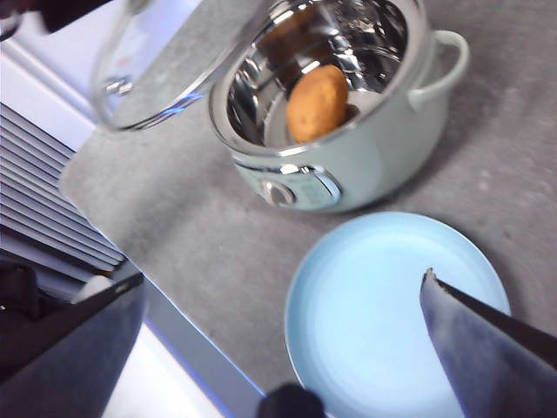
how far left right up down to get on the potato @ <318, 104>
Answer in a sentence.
Shift 3.5 centimeters to the right and 2.5 centimeters up.
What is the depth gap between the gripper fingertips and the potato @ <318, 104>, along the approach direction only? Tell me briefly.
About 30.4 centimeters, forward only.
